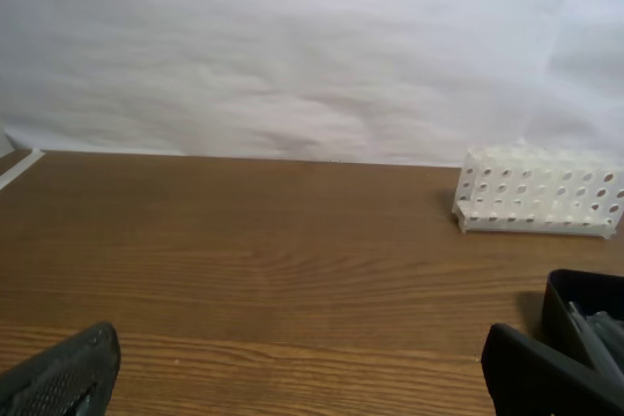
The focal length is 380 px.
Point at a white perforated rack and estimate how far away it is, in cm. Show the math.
Position in the image: (530, 190)
Endpoints: (545, 231), (549, 150)
Span in the image = √((549 - 545)² + (231 - 150)²) = 81 px
Real span ≈ 9.8 cm
Distance from the camera = focal length × real span / span in the image = 380 × 9.8 / 81 = 46.0 cm
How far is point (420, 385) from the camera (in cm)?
27.8
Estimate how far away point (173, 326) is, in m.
0.325
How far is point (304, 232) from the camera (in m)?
0.452
